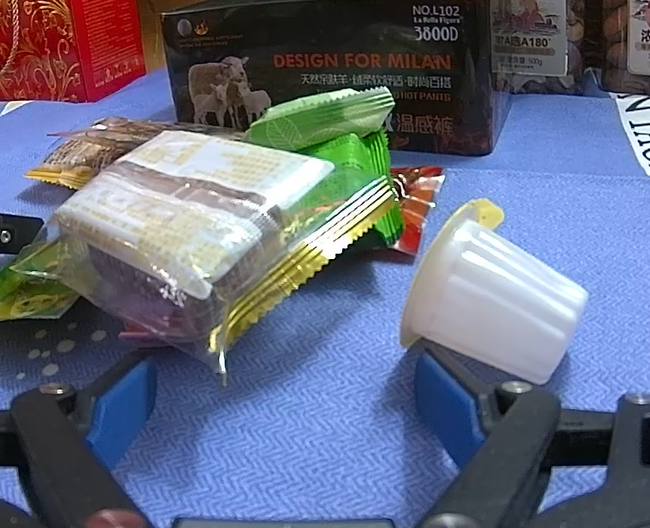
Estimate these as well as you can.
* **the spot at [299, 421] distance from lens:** 16.0 centimeters
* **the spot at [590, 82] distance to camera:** 39.7 centimeters
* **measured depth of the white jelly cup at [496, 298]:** 14.9 centimeters
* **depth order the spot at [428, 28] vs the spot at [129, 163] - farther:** The spot at [428, 28]
